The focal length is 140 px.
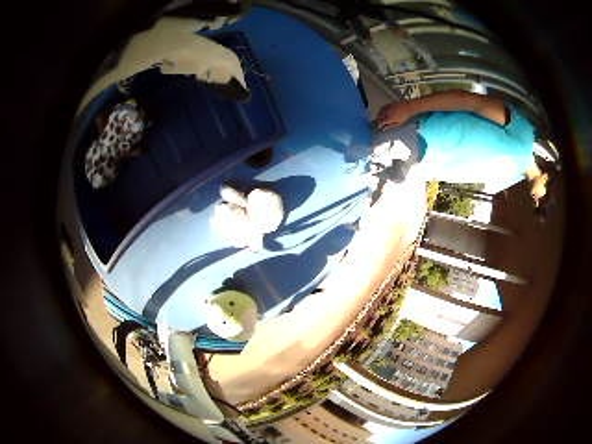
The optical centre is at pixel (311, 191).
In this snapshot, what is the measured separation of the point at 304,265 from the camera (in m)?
0.446

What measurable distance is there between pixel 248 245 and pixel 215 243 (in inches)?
3.39

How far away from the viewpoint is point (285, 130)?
8.04 inches

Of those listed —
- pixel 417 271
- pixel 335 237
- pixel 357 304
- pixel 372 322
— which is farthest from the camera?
pixel 417 271

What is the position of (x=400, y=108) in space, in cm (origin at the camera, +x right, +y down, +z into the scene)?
(32.5, -35.2, 37.3)

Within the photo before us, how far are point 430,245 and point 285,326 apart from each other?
9007 millimetres

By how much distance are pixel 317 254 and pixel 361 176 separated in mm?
368

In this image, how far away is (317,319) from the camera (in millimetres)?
2011

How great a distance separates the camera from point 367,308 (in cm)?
366.7

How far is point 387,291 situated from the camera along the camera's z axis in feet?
14.934

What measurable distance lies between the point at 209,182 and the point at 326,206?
1.114ft

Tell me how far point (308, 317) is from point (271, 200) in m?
2.351

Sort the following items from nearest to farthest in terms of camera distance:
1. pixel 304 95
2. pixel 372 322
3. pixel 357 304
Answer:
pixel 304 95 < pixel 357 304 < pixel 372 322

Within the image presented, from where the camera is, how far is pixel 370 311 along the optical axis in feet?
12.683

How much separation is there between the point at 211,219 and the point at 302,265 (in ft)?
1.019

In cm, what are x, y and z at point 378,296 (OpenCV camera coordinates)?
(239.1, 313.7, 400.7)

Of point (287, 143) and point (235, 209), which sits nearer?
point (235, 209)

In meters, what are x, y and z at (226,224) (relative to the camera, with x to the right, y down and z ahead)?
(-0.141, 0.031, 0.215)

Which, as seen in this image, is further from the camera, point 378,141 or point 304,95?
point 378,141

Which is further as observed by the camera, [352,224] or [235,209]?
[352,224]

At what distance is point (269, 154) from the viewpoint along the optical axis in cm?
29.9

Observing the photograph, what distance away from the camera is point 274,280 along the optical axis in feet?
1.247

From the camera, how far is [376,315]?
3.982 metres
